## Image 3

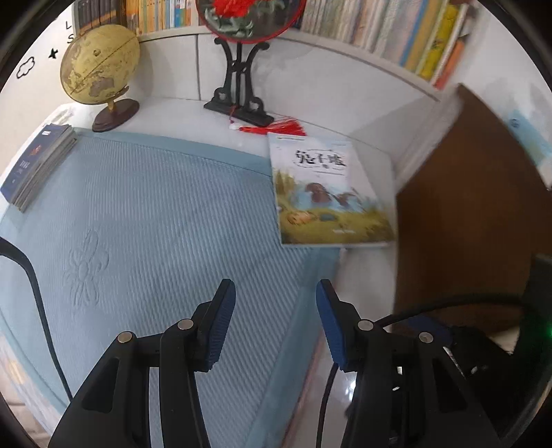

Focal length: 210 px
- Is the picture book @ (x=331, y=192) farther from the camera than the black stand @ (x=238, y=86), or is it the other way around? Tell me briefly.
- The black stand is deeper.
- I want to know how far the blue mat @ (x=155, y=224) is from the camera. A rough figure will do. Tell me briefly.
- That's 9 inches.
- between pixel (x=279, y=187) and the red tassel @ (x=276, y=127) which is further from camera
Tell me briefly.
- That's the red tassel @ (x=276, y=127).
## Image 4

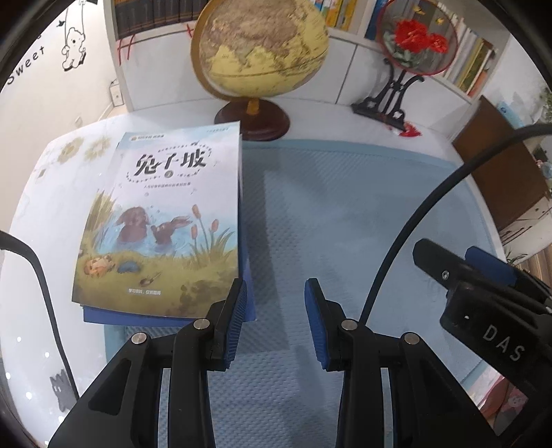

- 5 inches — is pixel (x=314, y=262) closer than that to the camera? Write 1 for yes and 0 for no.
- 0
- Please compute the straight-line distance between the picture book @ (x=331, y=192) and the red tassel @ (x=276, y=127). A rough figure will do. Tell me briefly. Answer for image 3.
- My estimate is 7 inches.
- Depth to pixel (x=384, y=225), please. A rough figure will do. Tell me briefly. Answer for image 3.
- Close to 10 inches.
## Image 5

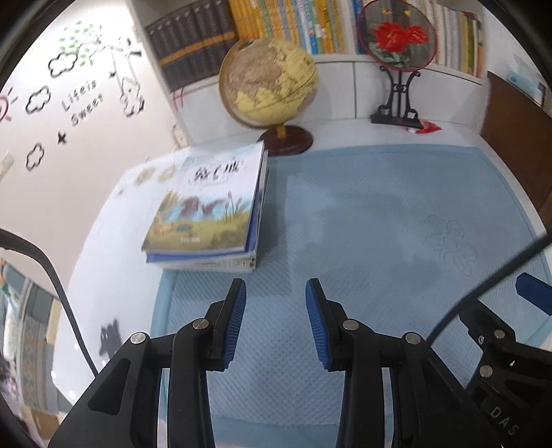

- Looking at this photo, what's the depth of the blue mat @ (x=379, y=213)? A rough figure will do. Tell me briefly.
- That's 11 inches.
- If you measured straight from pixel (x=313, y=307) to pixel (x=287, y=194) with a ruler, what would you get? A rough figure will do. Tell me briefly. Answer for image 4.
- About 8 inches apart.
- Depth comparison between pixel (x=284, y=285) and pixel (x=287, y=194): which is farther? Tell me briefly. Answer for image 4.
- pixel (x=287, y=194)
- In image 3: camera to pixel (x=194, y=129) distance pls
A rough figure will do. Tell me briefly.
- 13 inches from the camera.
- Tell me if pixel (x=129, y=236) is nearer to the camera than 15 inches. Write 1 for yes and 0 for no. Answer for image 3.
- 1
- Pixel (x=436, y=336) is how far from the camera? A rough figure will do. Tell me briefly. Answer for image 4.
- Approximately 8 inches.
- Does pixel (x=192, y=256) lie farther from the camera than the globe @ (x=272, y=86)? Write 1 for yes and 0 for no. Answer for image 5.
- 0
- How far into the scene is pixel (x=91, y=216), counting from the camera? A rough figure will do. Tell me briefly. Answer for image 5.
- It's about 41 inches away.
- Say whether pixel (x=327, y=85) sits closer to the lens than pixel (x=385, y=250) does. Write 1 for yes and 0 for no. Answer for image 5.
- 0
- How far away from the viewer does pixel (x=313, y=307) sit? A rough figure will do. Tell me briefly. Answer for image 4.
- The depth is 4 inches.
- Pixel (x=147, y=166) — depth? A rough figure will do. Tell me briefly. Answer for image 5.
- 23 inches, roughly.
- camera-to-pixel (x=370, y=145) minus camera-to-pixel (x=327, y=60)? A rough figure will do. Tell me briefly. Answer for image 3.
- Around 5 inches, I think.
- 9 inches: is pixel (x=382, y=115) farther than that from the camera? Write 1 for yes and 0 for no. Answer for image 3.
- 1
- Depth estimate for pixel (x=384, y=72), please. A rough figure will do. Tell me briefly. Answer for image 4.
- 13 inches.
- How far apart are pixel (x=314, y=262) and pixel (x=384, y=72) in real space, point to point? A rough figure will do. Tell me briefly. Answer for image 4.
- I get 18 inches.
